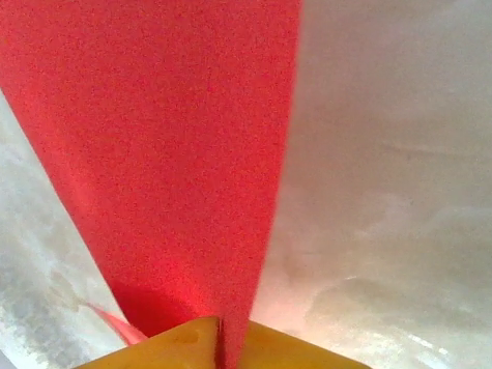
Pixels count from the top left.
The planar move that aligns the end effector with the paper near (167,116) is 1.2cm left and 4.7cm up.
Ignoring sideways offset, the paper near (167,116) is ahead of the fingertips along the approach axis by 1.8cm.
